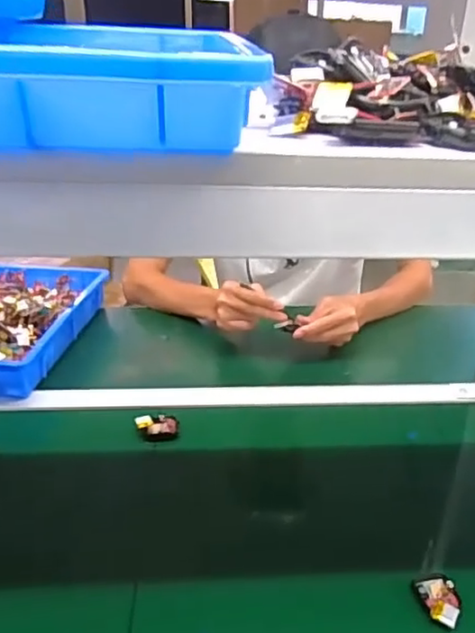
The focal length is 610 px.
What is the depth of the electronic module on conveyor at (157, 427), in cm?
80.5
